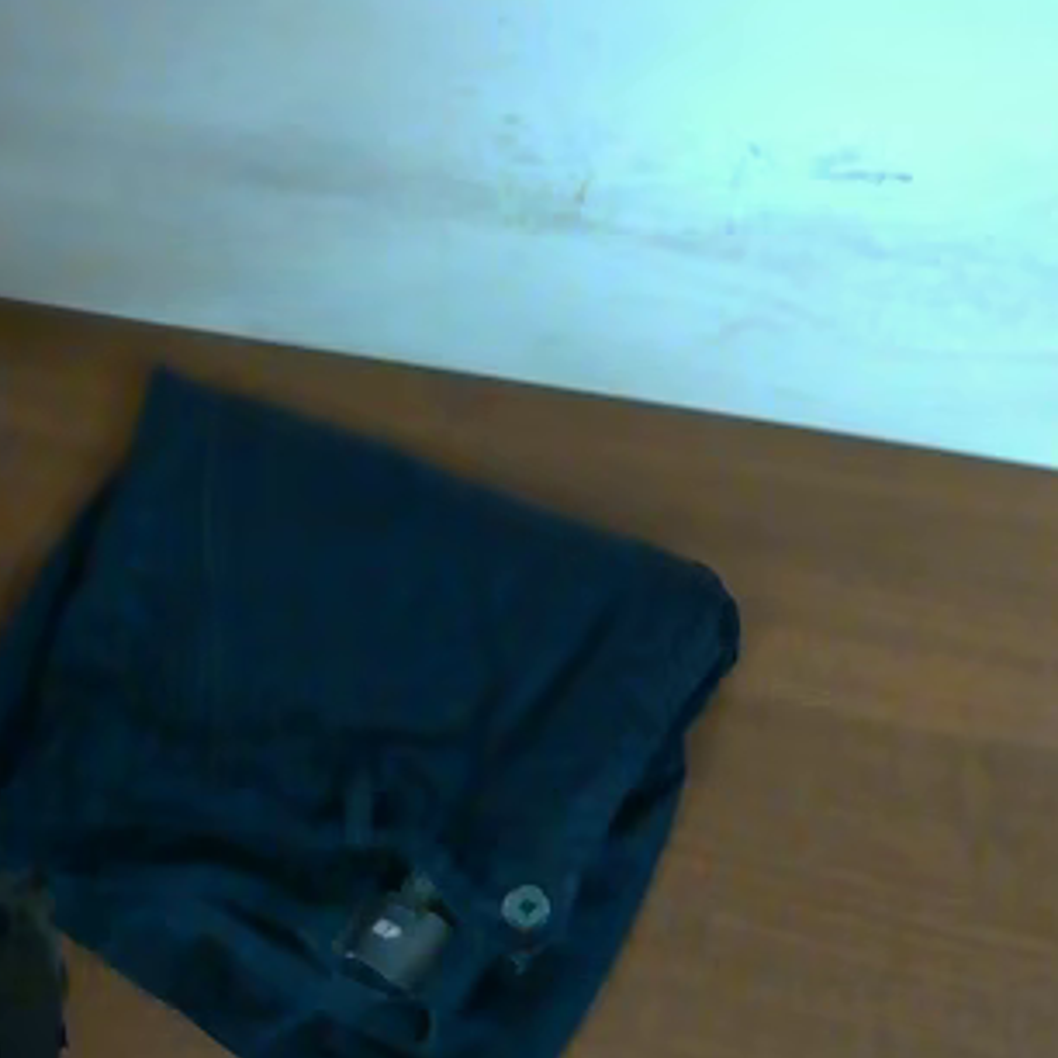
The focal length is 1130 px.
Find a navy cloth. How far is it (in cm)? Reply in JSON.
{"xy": [344, 686], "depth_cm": 47.0}
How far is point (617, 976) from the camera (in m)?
0.451
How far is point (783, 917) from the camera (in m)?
0.462
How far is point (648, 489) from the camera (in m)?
0.563
